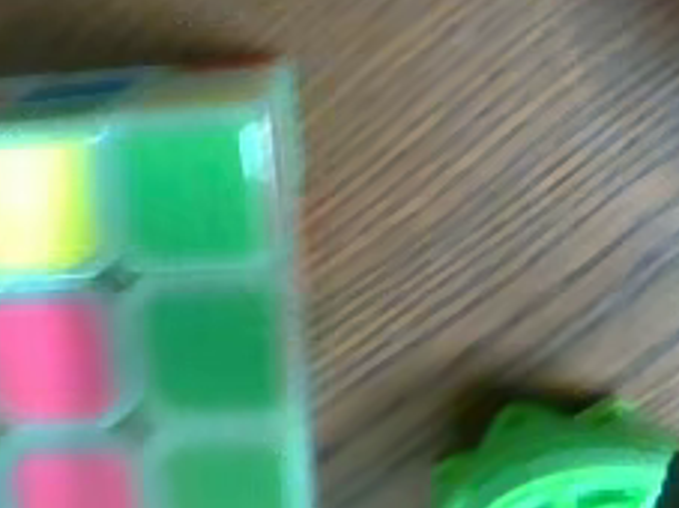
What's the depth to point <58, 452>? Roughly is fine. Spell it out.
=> twelve centimetres
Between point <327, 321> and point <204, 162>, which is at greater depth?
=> point <327, 321>
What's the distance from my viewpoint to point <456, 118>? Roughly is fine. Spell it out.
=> sixteen centimetres
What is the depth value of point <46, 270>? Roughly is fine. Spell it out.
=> eleven centimetres
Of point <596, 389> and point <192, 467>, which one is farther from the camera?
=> point <596, 389>
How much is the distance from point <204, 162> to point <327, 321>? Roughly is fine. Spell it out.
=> seven centimetres
